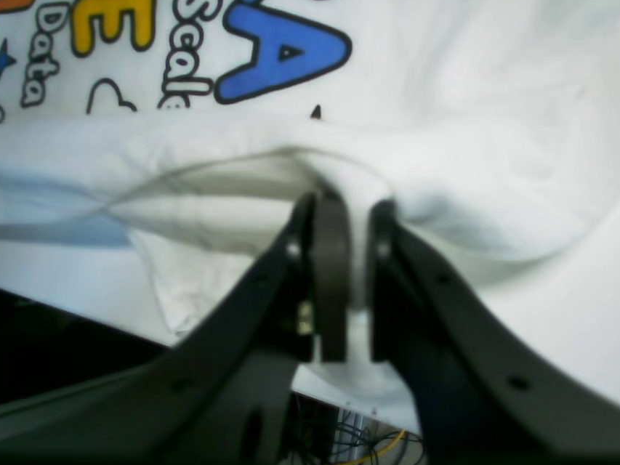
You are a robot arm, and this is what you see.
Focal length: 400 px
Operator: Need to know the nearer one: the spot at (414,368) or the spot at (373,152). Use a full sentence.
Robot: Weighing the spot at (414,368) against the spot at (373,152) for camera distance, the nearer is the spot at (414,368).
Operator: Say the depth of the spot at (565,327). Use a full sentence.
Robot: The camera sees the spot at (565,327) at a depth of 0.149 m.
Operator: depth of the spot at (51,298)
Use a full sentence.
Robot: The spot at (51,298) appears at a camera distance of 0.275 m.
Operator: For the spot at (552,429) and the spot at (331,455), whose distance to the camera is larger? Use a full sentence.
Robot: Measured from the camera, the farther of the spot at (552,429) and the spot at (331,455) is the spot at (331,455).
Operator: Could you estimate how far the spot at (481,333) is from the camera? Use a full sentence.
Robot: Looking through the camera, the spot at (481,333) is about 0.064 m away.
